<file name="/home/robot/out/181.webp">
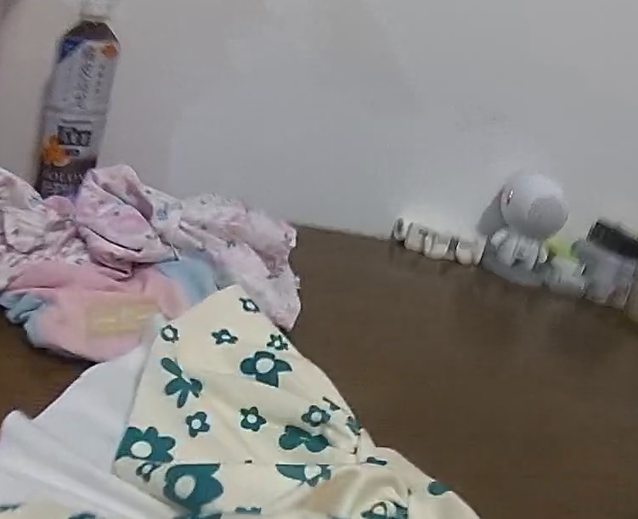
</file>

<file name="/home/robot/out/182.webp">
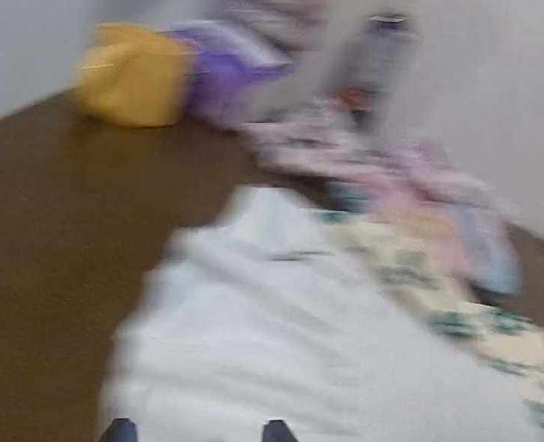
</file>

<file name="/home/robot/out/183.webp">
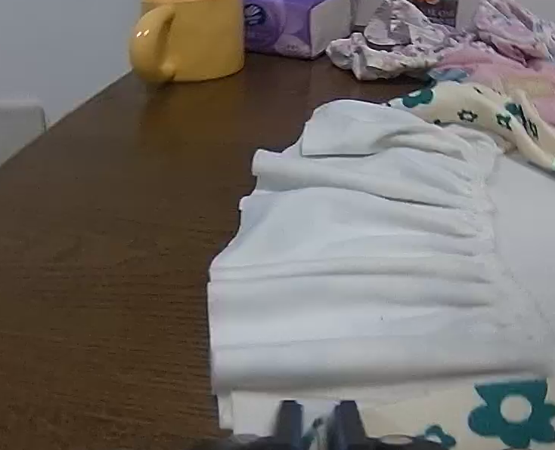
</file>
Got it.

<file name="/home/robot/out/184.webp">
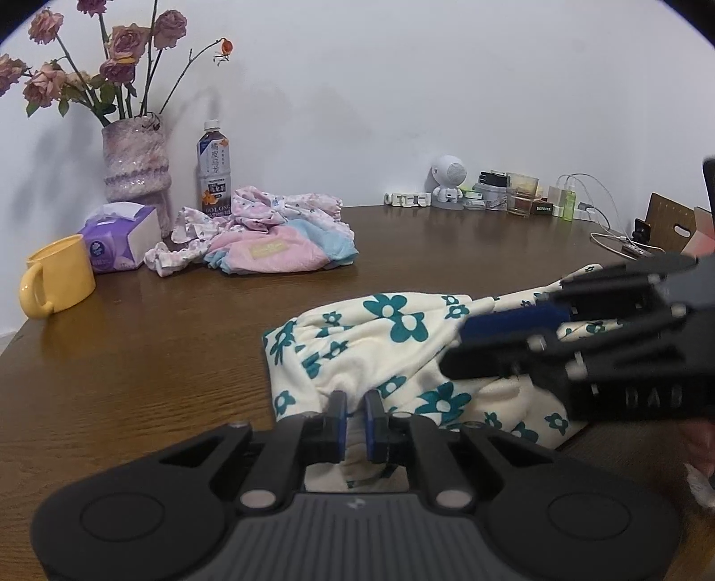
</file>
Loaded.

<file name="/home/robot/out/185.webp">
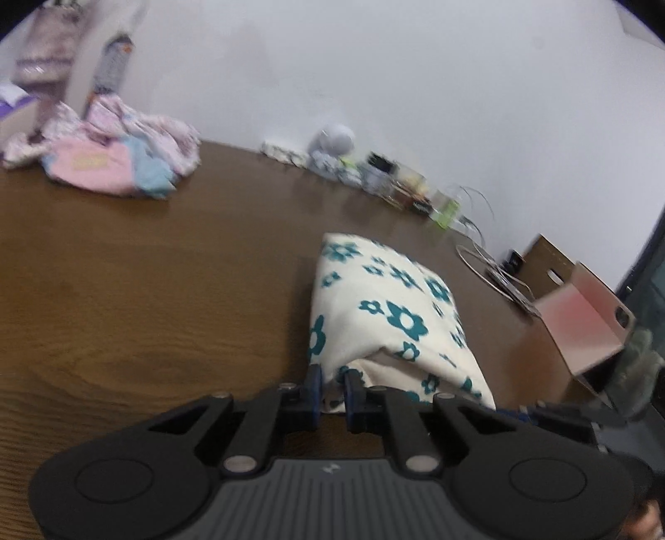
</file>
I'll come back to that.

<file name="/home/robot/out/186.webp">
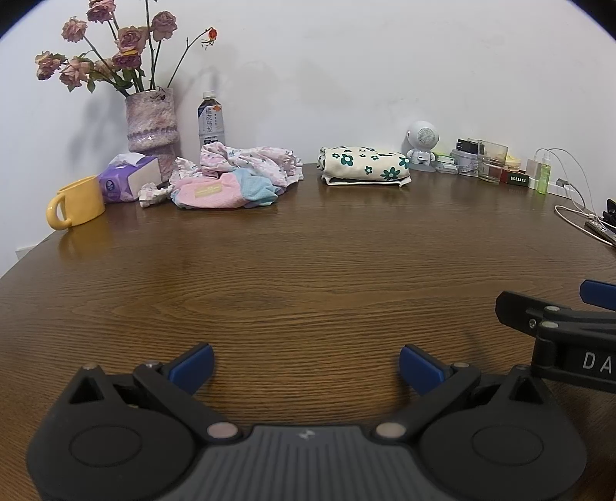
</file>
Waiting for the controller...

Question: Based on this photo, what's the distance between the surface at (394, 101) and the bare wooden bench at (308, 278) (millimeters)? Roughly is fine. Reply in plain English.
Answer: distance from the surface at (394, 101) to the bare wooden bench at (308, 278) is roughly 646 mm

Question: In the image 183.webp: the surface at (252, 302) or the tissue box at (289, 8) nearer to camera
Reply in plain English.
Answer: The surface at (252, 302) and the tissue box at (289, 8) differ in depth, and the closer of them is the surface at (252, 302).

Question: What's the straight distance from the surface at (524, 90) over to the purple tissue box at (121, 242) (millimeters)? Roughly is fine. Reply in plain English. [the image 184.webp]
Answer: The real-world distance between the surface at (524, 90) and the purple tissue box at (121, 242) is approximately 1035 mm.

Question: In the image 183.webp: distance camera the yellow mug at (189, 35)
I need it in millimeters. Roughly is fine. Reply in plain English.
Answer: The depth of the yellow mug at (189, 35) is 465 mm.

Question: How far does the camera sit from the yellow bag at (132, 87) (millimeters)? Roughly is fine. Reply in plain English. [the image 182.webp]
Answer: The distance between the camera and the yellow bag at (132, 87) comes out to 485 mm.

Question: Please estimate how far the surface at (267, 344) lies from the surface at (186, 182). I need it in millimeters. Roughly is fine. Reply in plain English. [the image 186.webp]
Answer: The distance from the surface at (267, 344) to the surface at (186, 182) is 356 mm.

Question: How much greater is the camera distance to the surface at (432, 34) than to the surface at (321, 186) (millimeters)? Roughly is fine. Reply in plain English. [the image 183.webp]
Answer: Compared with the surface at (321, 186), the surface at (432, 34) is farther from the lens by 277 mm.

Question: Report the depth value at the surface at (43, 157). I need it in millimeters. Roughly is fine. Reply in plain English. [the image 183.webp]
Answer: Looking through the camera, the surface at (43, 157) is about 358 mm away.

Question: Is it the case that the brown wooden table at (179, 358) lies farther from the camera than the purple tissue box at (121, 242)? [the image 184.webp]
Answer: no

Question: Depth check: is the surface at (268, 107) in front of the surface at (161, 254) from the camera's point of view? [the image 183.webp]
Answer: no

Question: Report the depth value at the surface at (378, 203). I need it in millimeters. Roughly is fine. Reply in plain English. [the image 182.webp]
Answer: From where the picture was taken, the surface at (378, 203) is about 492 mm away.

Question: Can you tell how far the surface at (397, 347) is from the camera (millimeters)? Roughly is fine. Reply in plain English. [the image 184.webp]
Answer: The camera is separated from the surface at (397, 347) by 174 mm.

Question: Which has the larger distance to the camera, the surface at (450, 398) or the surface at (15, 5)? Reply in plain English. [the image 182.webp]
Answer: In terms of distance to the camera, between the surface at (450, 398) and the surface at (15, 5) the larger belongs to the surface at (15, 5).

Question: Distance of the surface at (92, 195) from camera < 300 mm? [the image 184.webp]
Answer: no

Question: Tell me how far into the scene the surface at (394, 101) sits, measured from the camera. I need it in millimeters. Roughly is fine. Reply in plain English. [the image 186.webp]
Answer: Looking through the camera, the surface at (394, 101) is about 625 mm away.

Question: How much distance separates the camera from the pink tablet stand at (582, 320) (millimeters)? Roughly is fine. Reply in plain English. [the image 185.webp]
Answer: The camera is separated from the pink tablet stand at (582, 320) by 520 mm.

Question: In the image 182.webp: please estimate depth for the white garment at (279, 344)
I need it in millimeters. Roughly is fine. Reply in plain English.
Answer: Along the camera's viewing axis, the white garment at (279, 344) is 293 mm out.

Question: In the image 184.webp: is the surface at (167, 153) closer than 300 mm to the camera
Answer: no

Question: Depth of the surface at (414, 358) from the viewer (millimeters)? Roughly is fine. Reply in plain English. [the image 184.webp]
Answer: The depth at the surface at (414, 358) is 169 mm.

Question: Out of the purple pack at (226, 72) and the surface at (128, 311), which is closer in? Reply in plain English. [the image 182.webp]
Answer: The purple pack at (226, 72) and the surface at (128, 311) differ in depth, and the closer of them is the surface at (128, 311).

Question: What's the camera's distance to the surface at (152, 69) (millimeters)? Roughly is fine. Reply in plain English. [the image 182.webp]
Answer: The surface at (152, 69) sits 484 mm from the camera.

